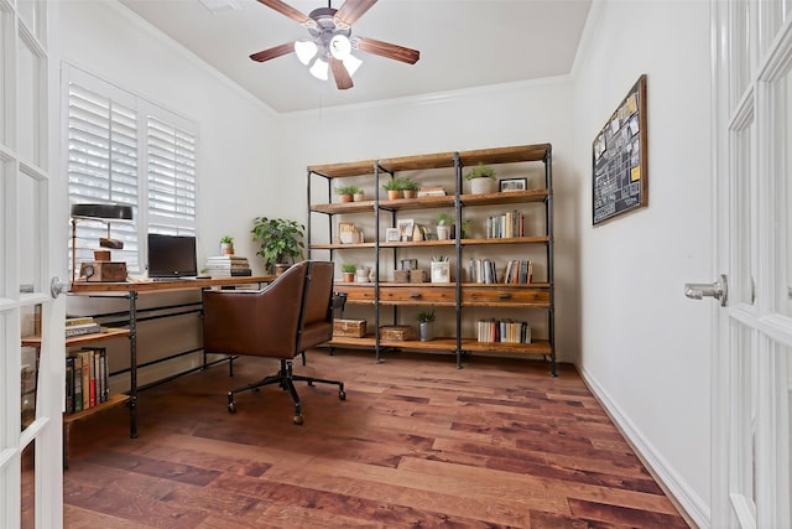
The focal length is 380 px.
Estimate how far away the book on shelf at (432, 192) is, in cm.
346.1
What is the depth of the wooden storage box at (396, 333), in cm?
347.1
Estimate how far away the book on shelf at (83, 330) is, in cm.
182.8
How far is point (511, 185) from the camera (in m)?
3.357
